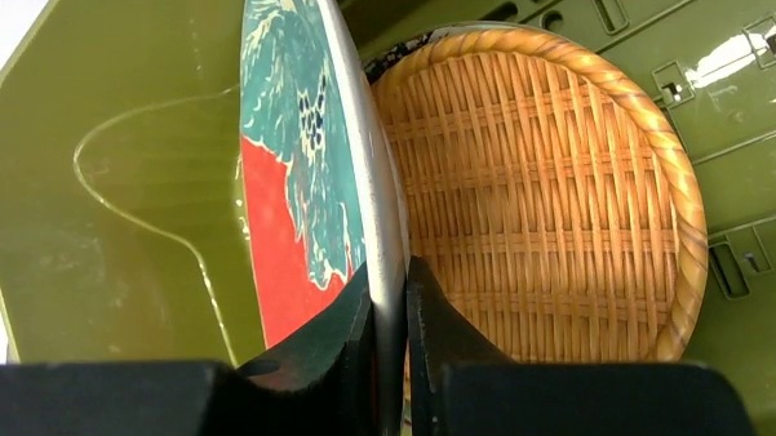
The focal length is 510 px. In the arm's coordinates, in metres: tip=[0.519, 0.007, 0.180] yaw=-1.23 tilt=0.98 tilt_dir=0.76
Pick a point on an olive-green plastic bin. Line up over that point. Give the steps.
Olive-green plastic bin: pixel (116, 214)
Where the gripper would land: (513, 244)
Offset right in the image ≈ -0.215 m
Offset up in the image ≈ 0.014 m
Image right, in the arm's axes = (cos(yaw), sin(yaw)) = (cos(-1.23), sin(-1.23)) = (0.334, -0.942)
Image up, in the arm's axes = (-sin(yaw), cos(yaw)) = (0.942, 0.334)
Move = offset right × image right + offset up × image up = -0.215 × (0.334, -0.942) + 0.014 × (0.942, 0.334) = (-0.059, 0.207) m
Target = tip + move = (0.519, 0.007) + (-0.059, 0.207) = (0.460, 0.214) m
Length of the move = √((-0.059)² + 0.207²) = 0.215 m
Lined up to begin with (within 0.02 m)? 0.215 ≥ 0.02, so no
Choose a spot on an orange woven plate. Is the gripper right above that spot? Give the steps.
Orange woven plate: pixel (542, 200)
Where the gripper would land: (513, 244)
Offset right in the image ≈ 0.014 m
Offset up in the image ≈ 0.019 m
Image right, in the arm's axes = (cos(yaw), sin(yaw)) = (cos(-1.23), sin(-1.23)) = (0.334, -0.942)
Image up, in the arm's axes = (-sin(yaw), cos(yaw)) = (0.942, 0.334)
Move = offset right × image right + offset up × image up = 0.014 × (0.334, -0.942) + 0.019 × (0.942, 0.334) = (0.023, -0.007) m
Target = tip + move = (0.519, 0.007) + (0.023, -0.007) = (0.542, 0.000) m
Length of the move = √(0.023² + (-0.007)²) = 0.024 m
Lined up (within 0.02 m)? 0.024 ≥ 0.02, so no
